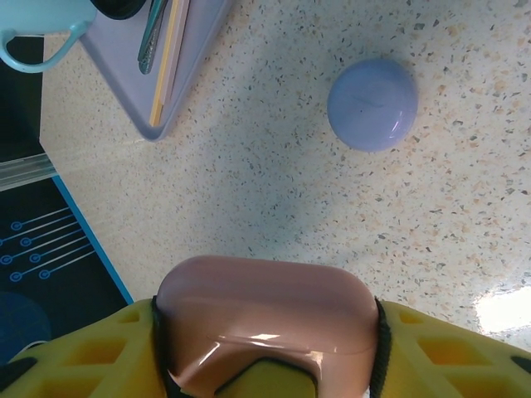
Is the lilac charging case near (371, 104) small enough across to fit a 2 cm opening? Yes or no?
No
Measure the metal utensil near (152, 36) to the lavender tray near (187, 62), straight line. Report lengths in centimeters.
Approximately 4 cm
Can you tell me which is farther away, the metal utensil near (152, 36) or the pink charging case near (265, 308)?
The metal utensil
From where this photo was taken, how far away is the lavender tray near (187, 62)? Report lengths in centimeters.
Approximately 27 cm
